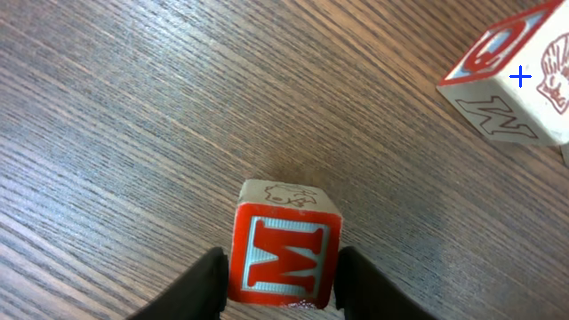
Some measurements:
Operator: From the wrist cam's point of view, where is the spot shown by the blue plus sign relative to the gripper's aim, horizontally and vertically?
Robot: right 66 millimeters, then up 58 millimeters
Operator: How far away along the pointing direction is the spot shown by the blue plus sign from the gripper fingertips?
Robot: 11 millimeters
